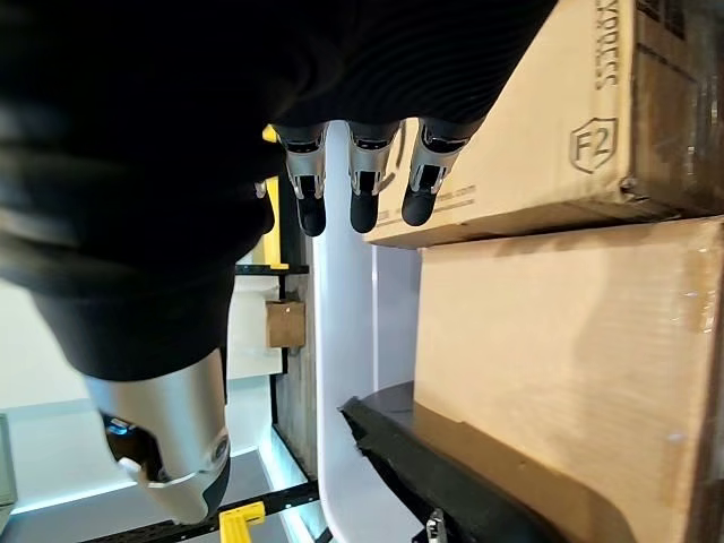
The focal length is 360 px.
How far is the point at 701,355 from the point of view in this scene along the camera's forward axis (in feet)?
0.576

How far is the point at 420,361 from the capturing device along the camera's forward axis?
16.07 inches

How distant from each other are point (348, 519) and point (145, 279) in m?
0.459

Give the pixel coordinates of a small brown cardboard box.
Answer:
[286, 325]

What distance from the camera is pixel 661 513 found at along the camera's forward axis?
19.2 cm

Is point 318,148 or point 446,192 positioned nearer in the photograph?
point 318,148

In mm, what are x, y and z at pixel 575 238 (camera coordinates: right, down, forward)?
(151, -35, 234)

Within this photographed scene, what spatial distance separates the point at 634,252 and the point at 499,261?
100mm

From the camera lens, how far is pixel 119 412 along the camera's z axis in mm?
82

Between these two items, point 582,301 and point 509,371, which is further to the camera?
point 509,371

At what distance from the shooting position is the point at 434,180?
140mm

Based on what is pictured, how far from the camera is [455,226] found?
0.974 ft

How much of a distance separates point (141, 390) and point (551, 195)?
0.224m

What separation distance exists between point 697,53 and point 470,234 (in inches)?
6.86

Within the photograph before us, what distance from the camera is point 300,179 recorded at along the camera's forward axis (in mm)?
153

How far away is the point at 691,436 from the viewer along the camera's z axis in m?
0.180

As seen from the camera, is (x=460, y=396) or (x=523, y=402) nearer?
(x=523, y=402)

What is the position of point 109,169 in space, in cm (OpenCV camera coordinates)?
(-3.4, -1.8, 5.2)
